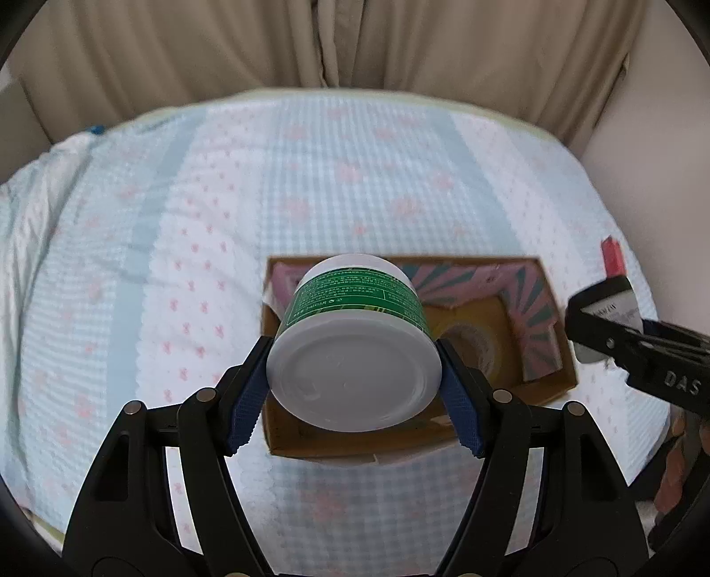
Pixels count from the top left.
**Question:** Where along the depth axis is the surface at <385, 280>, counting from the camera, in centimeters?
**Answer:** The z-distance from the camera to the surface at <385, 280> is 10.7 cm.

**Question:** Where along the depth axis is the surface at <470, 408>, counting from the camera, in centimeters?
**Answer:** The z-distance from the camera to the surface at <470, 408> is 6.9 cm.

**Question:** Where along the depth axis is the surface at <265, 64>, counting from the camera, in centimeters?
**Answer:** The z-distance from the camera to the surface at <265, 64> is 53.1 cm.

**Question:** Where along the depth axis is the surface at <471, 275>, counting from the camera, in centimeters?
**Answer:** The z-distance from the camera to the surface at <471, 275> is 28.5 cm.

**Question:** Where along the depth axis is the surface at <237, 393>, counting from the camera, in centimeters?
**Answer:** The z-distance from the camera to the surface at <237, 393> is 7.3 cm.

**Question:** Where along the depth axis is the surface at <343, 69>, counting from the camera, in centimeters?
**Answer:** The z-distance from the camera to the surface at <343, 69> is 62.1 cm.

